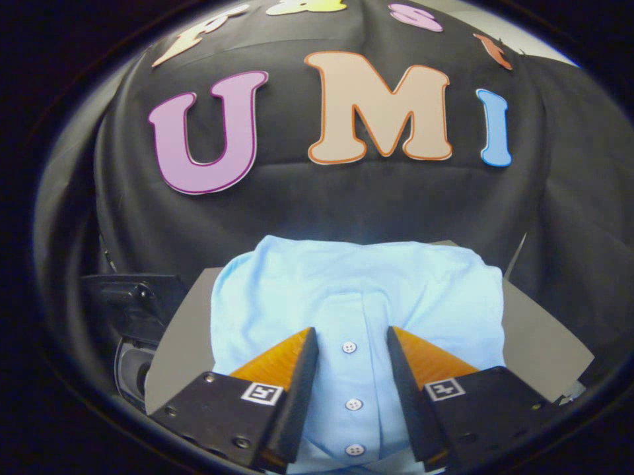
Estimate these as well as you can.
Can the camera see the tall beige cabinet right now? No.
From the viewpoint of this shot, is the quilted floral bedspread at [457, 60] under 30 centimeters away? This image doesn't seem to have a quilted floral bedspread in it.
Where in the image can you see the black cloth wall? [350, 197]
